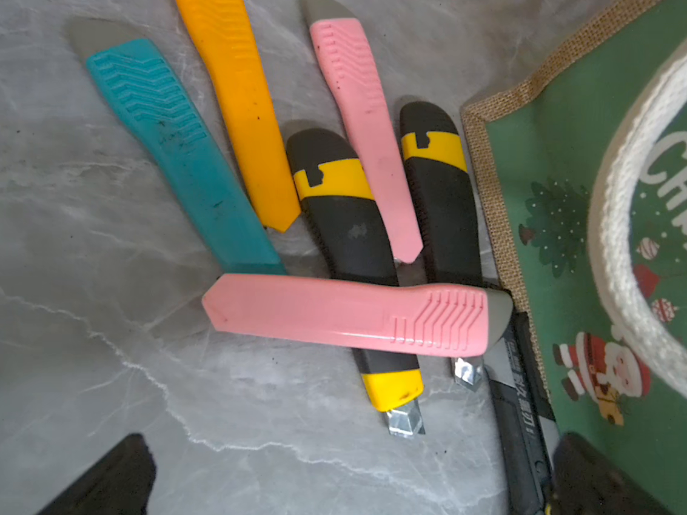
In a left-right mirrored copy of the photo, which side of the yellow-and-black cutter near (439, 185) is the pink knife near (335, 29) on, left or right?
right

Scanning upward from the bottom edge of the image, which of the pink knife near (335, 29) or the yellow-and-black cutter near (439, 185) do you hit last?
the pink knife

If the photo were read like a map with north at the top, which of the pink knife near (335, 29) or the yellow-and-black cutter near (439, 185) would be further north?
the pink knife

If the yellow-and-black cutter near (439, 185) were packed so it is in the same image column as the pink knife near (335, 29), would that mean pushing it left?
yes

